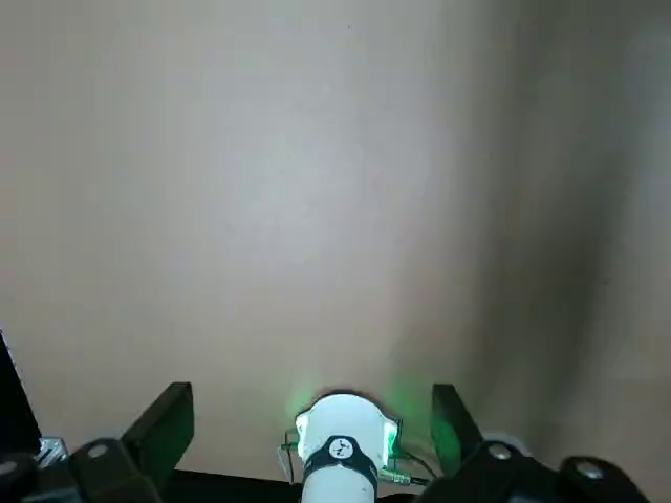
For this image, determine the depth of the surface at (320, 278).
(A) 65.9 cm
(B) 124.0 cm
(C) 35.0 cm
A
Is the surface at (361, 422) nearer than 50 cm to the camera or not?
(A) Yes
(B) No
B
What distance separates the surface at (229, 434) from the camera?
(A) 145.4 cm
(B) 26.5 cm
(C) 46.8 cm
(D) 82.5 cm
D
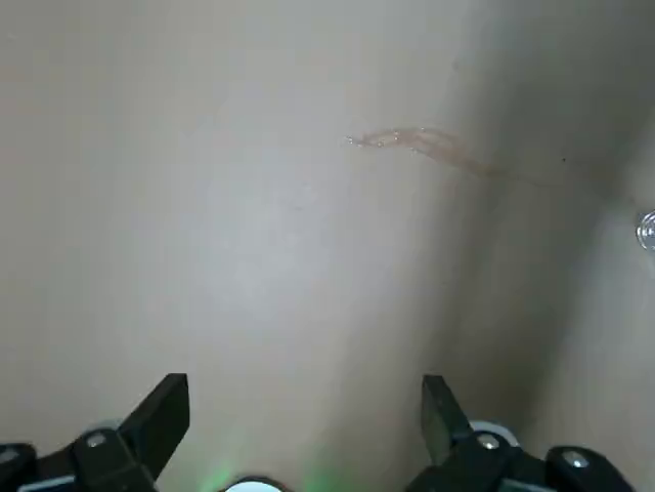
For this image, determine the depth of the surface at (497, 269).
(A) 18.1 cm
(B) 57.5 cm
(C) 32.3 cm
B
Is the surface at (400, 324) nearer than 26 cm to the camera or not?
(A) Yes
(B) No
B
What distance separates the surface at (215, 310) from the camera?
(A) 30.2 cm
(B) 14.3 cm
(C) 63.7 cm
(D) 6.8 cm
C
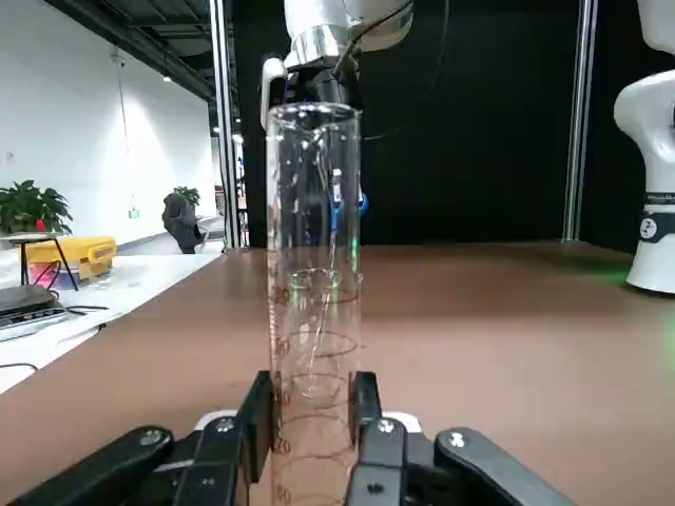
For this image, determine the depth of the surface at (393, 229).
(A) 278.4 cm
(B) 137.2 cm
B
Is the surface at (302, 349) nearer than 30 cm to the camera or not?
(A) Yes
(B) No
A
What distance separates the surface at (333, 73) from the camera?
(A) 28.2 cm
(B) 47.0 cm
B
